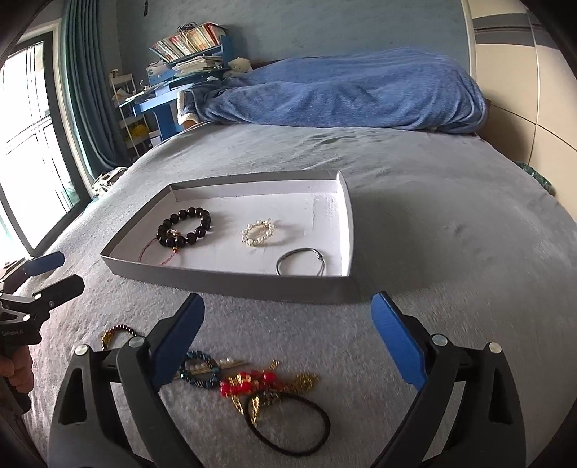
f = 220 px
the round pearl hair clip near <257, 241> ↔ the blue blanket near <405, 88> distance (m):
0.845
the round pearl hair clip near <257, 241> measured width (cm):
4.1
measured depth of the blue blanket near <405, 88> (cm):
62.0
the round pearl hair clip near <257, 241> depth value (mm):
246
